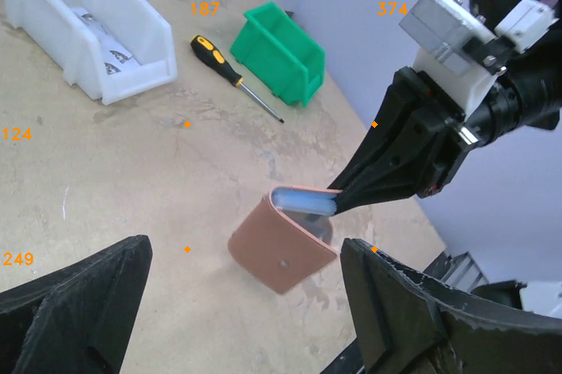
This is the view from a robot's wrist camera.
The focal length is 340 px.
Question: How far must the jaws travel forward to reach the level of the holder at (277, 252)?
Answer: Approx. 69 mm.

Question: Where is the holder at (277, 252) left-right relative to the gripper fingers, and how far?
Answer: Roughly 21 mm to the right.

